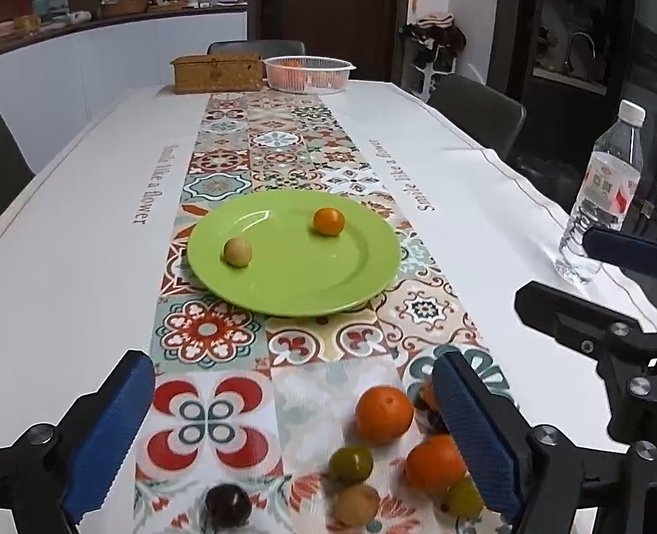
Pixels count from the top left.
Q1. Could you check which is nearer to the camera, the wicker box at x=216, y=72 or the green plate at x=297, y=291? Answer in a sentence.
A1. Looking at the wicker box at x=216, y=72 and the green plate at x=297, y=291, the camera sits closer to the green plate.

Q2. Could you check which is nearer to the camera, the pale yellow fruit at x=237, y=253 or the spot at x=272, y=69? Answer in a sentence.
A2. Looking at the pale yellow fruit at x=237, y=253 and the spot at x=272, y=69, the camera sits closer to the pale yellow fruit at x=237, y=253.

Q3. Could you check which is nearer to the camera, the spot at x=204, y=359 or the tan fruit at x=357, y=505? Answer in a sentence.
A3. Looking at the spot at x=204, y=359 and the tan fruit at x=357, y=505, the camera sits closer to the tan fruit at x=357, y=505.

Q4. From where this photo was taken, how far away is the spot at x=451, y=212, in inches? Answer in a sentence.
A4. In this image, the depth of the spot at x=451, y=212 is roughly 20.2 inches.

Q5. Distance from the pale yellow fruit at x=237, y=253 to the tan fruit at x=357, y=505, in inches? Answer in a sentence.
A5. The tan fruit at x=357, y=505 and the pale yellow fruit at x=237, y=253 sit about 10.0 inches from each other.

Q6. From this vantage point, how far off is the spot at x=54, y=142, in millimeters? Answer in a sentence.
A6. The range from the camera to the spot at x=54, y=142 is 1287 millimeters.

